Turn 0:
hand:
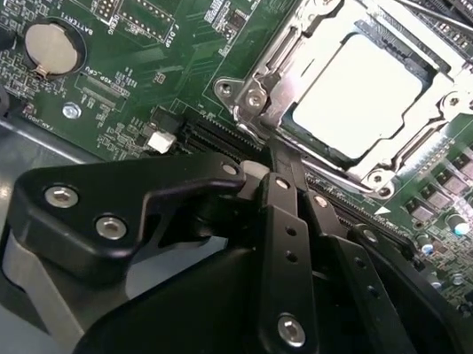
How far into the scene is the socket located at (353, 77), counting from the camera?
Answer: 13.9 centimetres
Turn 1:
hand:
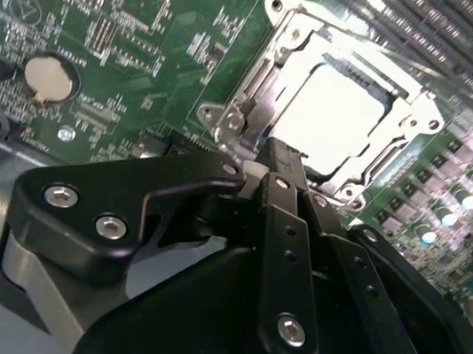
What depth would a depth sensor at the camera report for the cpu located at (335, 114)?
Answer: 15.9 centimetres
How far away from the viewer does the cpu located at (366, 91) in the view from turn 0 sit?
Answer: 14.2 centimetres
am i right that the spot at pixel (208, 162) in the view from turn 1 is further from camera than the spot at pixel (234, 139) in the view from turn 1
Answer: no
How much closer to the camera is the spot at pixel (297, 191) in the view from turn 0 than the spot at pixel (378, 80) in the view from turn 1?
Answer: 2.8 centimetres
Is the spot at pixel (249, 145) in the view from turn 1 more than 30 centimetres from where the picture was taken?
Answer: no
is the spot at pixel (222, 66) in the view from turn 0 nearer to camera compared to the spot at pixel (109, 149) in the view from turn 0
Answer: yes
